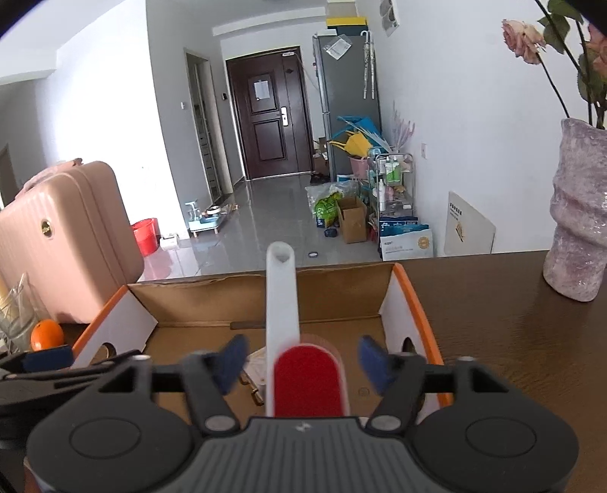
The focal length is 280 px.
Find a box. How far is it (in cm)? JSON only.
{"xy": [355, 223], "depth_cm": 204.7}
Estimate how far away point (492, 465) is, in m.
0.036
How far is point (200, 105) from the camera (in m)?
2.955
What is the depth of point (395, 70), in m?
1.579
